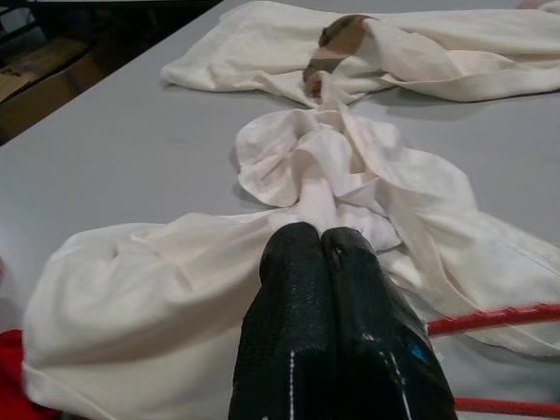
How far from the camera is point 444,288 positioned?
24.7 centimetres

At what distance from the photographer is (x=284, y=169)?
378 mm

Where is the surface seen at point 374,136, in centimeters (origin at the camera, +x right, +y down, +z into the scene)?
(8.8, -6.8, 35.3)

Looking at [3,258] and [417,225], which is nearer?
[417,225]

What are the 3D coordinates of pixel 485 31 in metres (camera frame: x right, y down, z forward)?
(0.237, -0.206, 0.432)

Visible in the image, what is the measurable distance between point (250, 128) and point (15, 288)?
28.0 centimetres

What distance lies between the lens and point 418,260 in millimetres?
268

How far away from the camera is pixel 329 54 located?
47.8cm

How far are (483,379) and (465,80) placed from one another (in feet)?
1.01

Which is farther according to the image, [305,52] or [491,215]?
[305,52]

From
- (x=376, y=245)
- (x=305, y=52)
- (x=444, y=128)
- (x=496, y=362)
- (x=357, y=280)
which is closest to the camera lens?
(x=357, y=280)

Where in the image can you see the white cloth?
[136,283]

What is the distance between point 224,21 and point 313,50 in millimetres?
196

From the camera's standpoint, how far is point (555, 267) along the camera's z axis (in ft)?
0.81

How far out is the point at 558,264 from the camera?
248mm

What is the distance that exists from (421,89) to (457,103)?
0.133 ft

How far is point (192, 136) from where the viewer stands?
1.512 feet

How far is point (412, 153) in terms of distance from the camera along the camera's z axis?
0.35m
